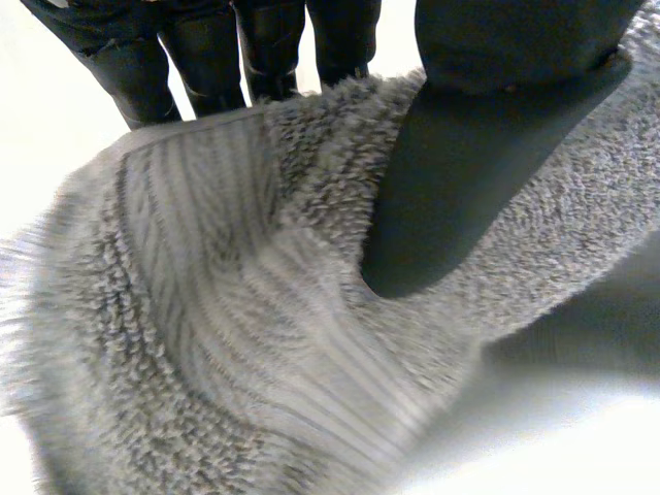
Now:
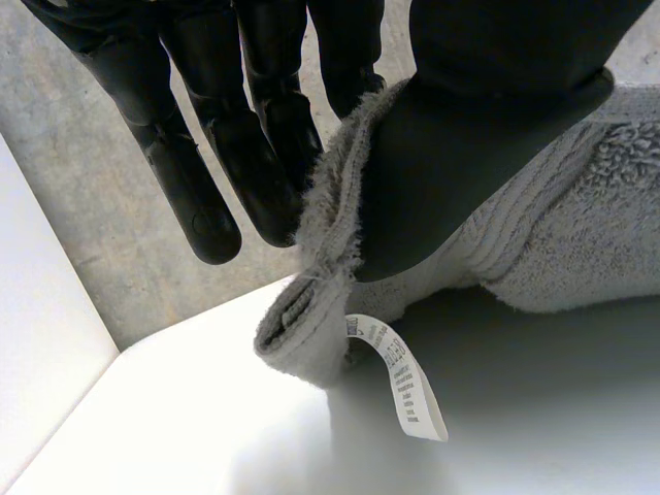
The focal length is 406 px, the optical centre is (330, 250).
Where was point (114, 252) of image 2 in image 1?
out of view
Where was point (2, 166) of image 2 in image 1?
out of view
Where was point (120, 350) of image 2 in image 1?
out of view
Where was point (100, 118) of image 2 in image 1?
out of view
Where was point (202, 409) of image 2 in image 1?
out of view
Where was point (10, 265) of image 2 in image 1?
out of view
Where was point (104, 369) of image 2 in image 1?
out of view
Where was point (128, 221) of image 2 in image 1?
out of view
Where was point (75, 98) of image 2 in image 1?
out of view
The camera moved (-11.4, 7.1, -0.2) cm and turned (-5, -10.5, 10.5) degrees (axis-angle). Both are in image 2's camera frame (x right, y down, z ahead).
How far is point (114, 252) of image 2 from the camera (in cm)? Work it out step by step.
In image 1: out of view, so can't triangulate
Estimated depth ≈ 58.2 cm
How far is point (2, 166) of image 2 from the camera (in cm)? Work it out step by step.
In image 1: out of view, so can't triangulate
Estimated depth ≈ 51.0 cm
